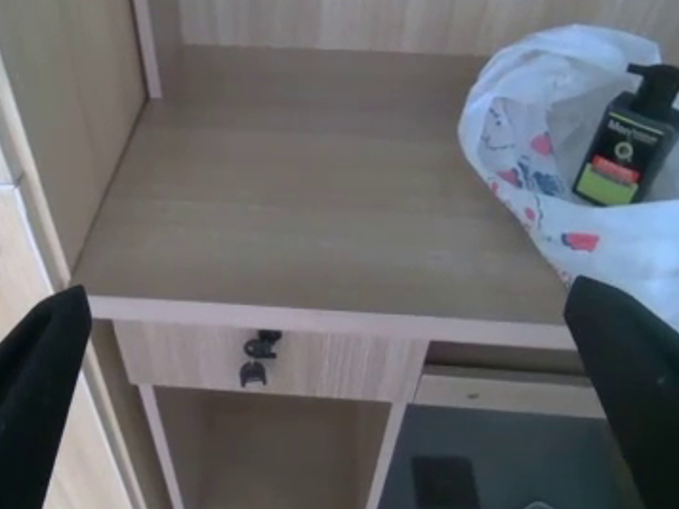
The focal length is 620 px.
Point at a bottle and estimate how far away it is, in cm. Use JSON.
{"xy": [641, 126], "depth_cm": 54.5}
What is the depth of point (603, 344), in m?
0.115
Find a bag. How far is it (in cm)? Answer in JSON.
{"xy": [651, 244], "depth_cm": 43.9}
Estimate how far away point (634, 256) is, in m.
0.448
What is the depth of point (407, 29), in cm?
76.3
